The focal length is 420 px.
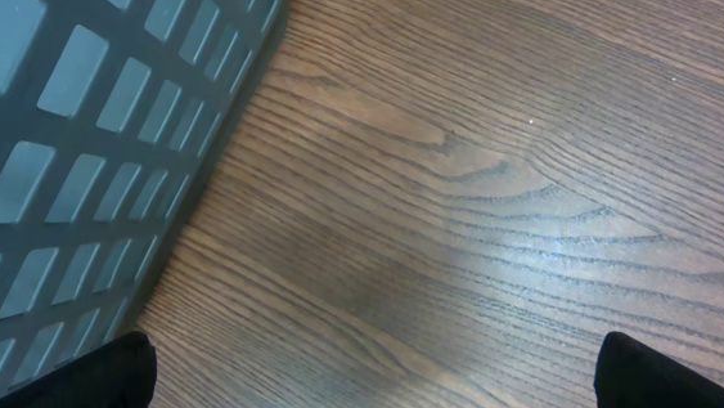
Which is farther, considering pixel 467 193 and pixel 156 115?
pixel 467 193

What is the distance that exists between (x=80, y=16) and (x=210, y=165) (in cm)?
14.2

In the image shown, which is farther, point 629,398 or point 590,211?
point 590,211

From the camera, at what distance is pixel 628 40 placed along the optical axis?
0.24 m

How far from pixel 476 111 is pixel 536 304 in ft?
0.38

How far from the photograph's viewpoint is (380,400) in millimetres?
242

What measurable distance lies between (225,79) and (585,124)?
7.84 inches

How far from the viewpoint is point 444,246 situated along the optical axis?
24.4cm

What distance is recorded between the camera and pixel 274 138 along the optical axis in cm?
26.3

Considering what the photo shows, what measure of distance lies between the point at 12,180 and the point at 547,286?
0.24 meters

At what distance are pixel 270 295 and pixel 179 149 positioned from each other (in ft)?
0.34

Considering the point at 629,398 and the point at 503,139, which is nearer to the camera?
the point at 629,398

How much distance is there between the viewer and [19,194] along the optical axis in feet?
0.41

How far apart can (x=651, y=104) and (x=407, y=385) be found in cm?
21.4

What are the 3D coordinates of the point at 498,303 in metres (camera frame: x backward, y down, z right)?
(-0.238, 0.057, 0.078)

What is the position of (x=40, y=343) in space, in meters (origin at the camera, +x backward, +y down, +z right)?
(-0.165, 0.055, -0.127)

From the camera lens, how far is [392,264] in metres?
0.25

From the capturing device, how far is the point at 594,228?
23.3cm

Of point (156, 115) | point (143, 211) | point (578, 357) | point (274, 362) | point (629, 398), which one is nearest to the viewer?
point (629, 398)

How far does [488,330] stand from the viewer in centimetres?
23.7

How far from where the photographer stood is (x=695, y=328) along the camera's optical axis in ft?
0.73

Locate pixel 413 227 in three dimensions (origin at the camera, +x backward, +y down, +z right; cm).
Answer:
(-24.7, 1.4, 3.0)

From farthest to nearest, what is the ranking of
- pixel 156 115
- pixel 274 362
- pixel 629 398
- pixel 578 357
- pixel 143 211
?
pixel 274 362 → pixel 578 357 → pixel 143 211 → pixel 156 115 → pixel 629 398
